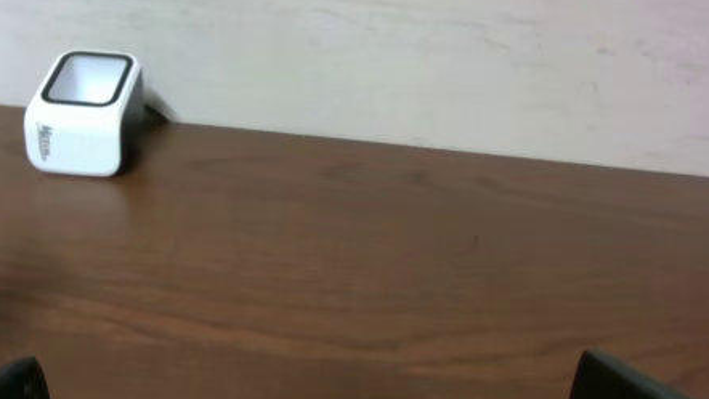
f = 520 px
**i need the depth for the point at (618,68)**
57.4 cm

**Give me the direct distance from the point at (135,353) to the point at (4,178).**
26.1 cm

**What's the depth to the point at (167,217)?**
42.1 cm

